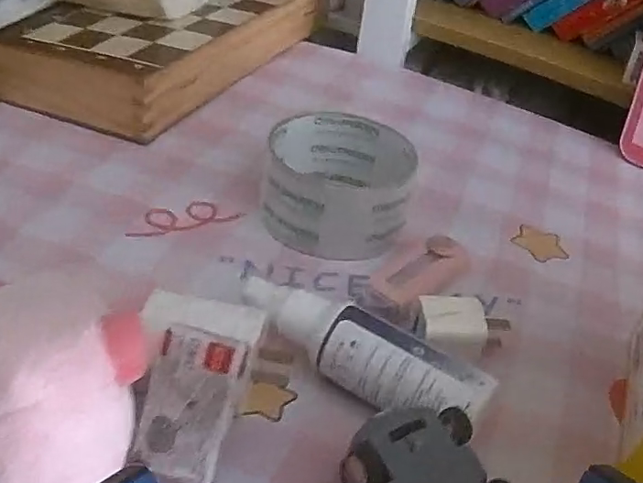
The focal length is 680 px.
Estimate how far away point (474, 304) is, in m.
0.312
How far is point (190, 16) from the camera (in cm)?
46.4
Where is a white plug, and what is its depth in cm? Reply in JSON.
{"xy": [461, 323], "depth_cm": 30.2}
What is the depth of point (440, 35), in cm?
56.4
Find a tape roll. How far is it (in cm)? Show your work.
Pixel: (342, 186)
Opposite edges: (263, 174), (409, 198)
Apparent size = sqrt((409 - 263)^2 + (198 - 174)^2) = 148 px
Actual size ≈ 7.8 cm
Distance = focal length * actual size / apparent size = 680 * 7.8 / 148 = 35.8 cm
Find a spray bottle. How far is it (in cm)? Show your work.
Pixel: (387, 360)
Opposite edges: (341, 389), (378, 317)
Apparent size = sqrt((378 - 341)^2 + (389 - 317)^2) = 81 px
Actual size ≈ 3.4 cm
Distance = focal length * actual size / apparent size = 680 * 3.4 / 81 = 28.5 cm
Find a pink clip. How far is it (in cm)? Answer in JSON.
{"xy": [415, 268], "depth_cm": 35.9}
